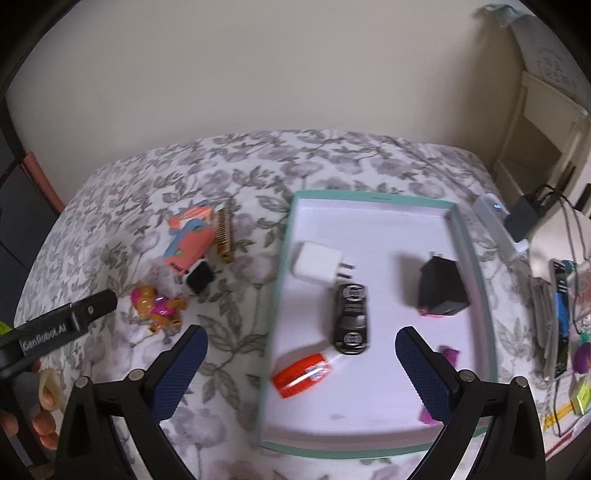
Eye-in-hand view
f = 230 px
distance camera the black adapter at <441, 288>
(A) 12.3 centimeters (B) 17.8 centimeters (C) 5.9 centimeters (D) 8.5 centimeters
(B) 17.8 centimeters
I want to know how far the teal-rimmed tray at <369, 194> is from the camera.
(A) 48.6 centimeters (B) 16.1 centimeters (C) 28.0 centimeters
(C) 28.0 centimeters
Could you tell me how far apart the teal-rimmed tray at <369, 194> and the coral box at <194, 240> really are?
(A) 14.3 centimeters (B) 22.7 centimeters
(B) 22.7 centimeters
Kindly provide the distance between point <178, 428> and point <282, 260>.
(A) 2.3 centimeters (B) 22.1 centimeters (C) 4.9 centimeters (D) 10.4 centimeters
(B) 22.1 centimeters
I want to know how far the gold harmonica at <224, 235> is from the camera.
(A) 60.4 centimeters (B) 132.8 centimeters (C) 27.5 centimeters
(C) 27.5 centimeters
